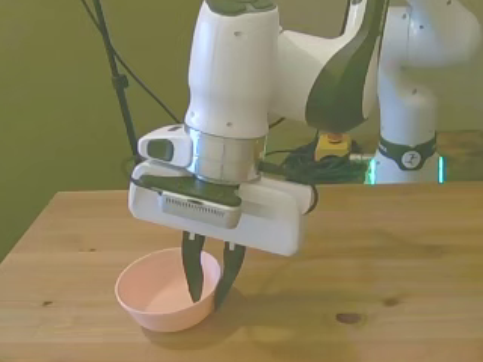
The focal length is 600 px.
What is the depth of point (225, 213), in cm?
65.1
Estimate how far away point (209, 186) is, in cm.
62.8
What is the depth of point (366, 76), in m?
0.626
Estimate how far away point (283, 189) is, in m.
0.629
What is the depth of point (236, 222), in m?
0.652
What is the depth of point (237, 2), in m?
0.565
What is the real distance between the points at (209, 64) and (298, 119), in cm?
13.2
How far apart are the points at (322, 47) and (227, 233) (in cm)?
22.4
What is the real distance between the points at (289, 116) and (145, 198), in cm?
18.3
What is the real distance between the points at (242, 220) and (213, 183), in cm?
5.2
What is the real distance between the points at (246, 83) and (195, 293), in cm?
27.0
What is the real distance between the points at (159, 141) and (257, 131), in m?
0.104
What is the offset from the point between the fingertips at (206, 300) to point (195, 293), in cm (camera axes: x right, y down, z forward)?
-1.2, -0.9, -0.4
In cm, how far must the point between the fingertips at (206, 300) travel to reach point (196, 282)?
2.6
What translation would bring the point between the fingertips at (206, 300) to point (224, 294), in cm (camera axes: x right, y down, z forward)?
2.5, -1.0, -2.1
